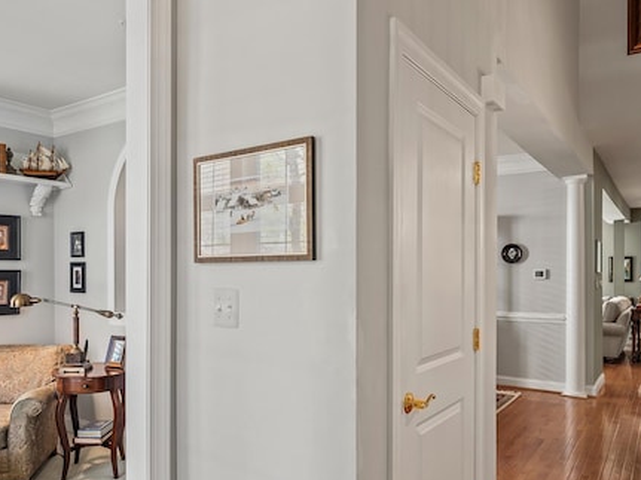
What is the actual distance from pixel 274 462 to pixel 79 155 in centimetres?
387

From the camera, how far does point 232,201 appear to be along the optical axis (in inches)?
66.3

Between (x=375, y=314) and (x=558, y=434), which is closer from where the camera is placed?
(x=375, y=314)

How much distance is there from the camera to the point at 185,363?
178 cm

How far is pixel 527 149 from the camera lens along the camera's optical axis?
467cm

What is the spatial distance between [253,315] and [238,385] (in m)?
0.23

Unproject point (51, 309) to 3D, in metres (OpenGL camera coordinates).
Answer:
(-2.40, -0.62, -4.74)

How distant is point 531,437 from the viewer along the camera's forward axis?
436 centimetres

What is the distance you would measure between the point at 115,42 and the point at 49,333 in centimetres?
272

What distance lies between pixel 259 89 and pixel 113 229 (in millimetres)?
3080

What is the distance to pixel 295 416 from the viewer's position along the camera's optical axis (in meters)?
1.54

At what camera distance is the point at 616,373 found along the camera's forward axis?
23.7 ft

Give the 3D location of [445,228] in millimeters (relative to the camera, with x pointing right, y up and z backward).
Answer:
(474, 45, -2079)

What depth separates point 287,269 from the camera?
157 centimetres

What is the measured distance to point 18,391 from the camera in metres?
3.85

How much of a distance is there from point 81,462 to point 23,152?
2.64 m

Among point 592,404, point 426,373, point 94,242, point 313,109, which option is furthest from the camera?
point 592,404

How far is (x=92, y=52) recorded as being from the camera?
11.4 ft

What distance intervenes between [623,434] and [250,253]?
4197 millimetres

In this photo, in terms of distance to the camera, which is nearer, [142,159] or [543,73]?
[142,159]

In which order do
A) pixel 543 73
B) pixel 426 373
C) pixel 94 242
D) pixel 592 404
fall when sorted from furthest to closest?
pixel 592 404 → pixel 94 242 → pixel 543 73 → pixel 426 373

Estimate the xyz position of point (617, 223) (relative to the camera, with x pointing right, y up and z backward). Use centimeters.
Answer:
(656, 36, -1219)
